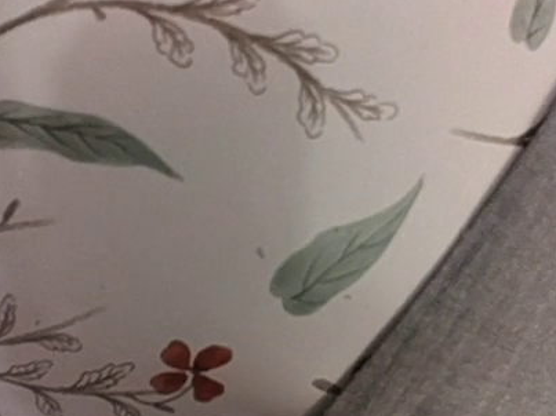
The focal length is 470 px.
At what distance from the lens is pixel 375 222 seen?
0.078 m

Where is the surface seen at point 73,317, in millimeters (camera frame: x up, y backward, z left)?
(-18, -72, 34)

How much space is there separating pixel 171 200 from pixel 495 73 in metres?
0.058

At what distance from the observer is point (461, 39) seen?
71mm

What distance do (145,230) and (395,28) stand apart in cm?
5.0

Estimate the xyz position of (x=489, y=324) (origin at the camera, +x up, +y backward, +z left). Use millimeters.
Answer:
(-24, -90, -44)

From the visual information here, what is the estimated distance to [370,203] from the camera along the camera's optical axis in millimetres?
77

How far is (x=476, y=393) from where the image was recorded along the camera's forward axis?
0.095 meters

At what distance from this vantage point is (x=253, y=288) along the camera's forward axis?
0.253 ft

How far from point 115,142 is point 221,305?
0.104 ft

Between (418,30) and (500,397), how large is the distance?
85 mm

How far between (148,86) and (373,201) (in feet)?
0.131

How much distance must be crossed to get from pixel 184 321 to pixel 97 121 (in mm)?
35

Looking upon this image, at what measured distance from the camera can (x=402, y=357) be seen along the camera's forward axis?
3.48 inches

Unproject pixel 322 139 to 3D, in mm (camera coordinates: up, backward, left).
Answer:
(10, -71, -7)

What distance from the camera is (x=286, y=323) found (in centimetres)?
8.1

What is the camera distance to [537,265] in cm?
8.8

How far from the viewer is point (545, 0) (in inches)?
2.80
